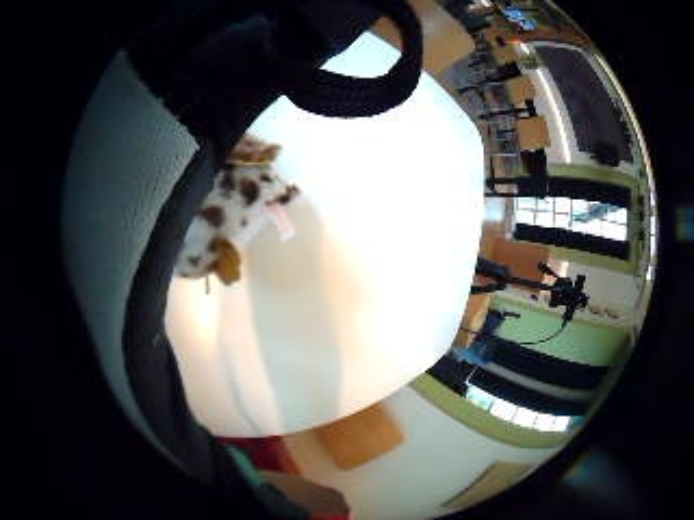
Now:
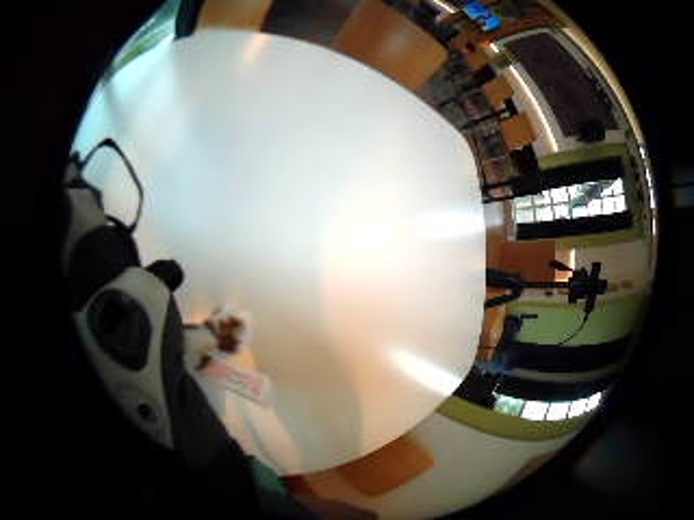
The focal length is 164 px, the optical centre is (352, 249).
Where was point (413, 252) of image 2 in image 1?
[412, 225]
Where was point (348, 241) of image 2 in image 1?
[355, 205]
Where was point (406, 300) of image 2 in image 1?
[400, 269]
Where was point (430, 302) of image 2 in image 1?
[421, 275]
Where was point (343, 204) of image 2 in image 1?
[355, 169]
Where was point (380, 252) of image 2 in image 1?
[383, 220]
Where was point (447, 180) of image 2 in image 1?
[455, 165]
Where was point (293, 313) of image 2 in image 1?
[298, 265]
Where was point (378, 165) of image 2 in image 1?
[392, 138]
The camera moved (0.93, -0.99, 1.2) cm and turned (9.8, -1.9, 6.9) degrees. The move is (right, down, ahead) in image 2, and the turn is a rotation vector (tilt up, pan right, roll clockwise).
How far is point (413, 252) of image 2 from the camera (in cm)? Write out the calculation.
In image 1: (412, 225)
Lens distortion: small
Corrected for the turn = (412, 225) rotated by (-9.8, 1.9, -6.9) degrees = (416, 246)
Shift in y = 246 - 252 = -6 px, too small to triangulate
Depth by eye: about 21.1 cm
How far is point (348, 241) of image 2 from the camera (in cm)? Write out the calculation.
In image 1: (355, 205)
Lens distortion: small
Corrected for the turn = (355, 205) rotated by (-9.8, 1.9, -6.9) degrees = (357, 234)
Shift in x = 357 - 348 = 9 px, too small to triangulate
Depth by eye: about 16.3 cm
